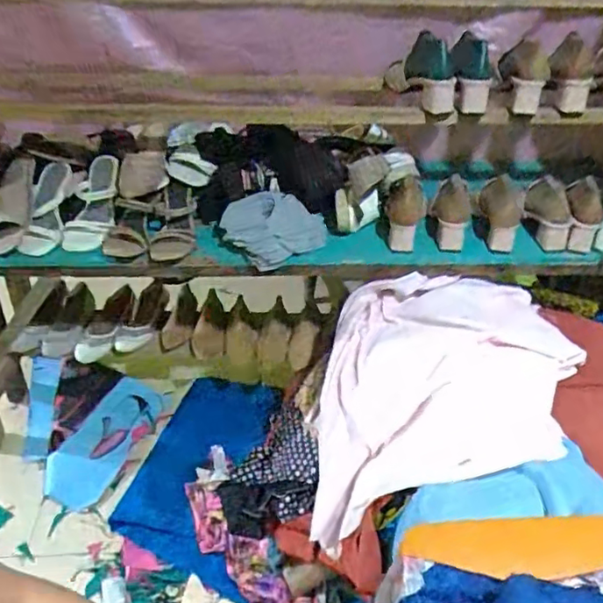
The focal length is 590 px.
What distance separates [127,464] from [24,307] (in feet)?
1.71

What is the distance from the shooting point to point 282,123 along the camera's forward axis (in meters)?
1.20

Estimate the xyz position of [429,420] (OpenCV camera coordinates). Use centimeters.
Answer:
(20.8, 19.4, 96.6)

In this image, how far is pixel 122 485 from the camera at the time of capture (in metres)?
1.43

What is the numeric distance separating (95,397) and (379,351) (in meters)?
0.85

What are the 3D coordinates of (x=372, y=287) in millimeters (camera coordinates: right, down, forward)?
(144, -30, 1212)

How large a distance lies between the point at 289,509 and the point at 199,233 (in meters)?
0.58

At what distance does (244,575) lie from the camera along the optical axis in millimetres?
1250

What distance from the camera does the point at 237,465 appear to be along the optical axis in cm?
139.9

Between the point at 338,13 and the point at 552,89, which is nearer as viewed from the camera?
the point at 552,89

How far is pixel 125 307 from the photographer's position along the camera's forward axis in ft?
5.29

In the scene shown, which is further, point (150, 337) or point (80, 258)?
point (150, 337)

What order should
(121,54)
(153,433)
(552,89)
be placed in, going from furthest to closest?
(153,433) → (121,54) → (552,89)

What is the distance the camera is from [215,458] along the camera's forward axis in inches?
57.95

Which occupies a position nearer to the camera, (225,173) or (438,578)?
(438,578)

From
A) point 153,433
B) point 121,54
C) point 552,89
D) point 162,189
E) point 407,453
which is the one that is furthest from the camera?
point 153,433

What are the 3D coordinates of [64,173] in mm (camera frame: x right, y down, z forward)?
(-491, -264, 1225)

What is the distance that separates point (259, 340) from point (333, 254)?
44.4 centimetres

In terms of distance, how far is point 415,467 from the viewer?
0.91m

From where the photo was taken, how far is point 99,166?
1.24 meters

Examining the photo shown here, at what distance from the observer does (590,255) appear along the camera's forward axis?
1.16 meters

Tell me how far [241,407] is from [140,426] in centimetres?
27.7

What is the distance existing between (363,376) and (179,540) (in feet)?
1.89
